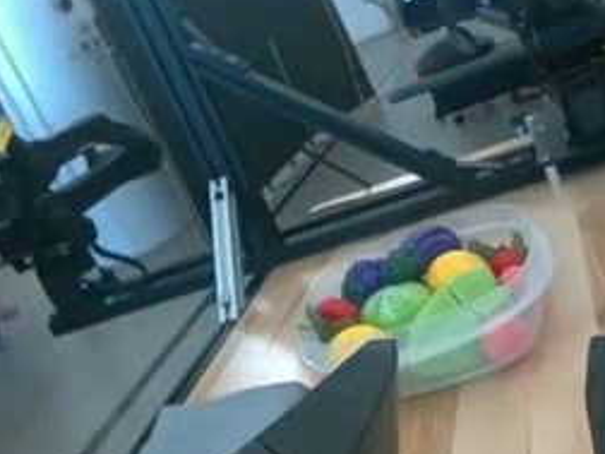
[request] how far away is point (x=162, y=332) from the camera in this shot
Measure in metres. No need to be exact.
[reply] Roughly 0.83 m.
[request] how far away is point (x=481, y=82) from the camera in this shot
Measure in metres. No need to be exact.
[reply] Roughly 1.08 m.
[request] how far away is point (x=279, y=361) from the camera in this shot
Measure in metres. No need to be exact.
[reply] Roughly 0.61 m.
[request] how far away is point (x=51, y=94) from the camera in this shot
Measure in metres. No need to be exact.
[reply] Roughly 4.04 m.
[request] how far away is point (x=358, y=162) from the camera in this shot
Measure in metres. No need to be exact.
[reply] Roughly 0.93 m.
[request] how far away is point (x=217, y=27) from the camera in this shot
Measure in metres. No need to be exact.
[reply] Roughly 4.34 m.
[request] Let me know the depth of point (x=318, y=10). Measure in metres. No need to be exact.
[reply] That's 4.85 m.
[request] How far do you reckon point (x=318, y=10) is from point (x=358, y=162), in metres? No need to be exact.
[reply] roughly 4.11 m
